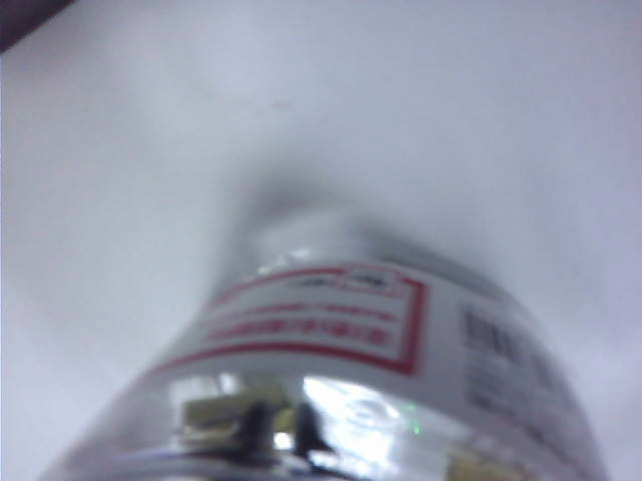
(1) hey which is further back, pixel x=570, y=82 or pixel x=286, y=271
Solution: pixel x=286, y=271
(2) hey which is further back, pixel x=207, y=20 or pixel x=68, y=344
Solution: pixel x=68, y=344
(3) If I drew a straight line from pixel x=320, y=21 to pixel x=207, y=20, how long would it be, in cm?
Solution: 2.3
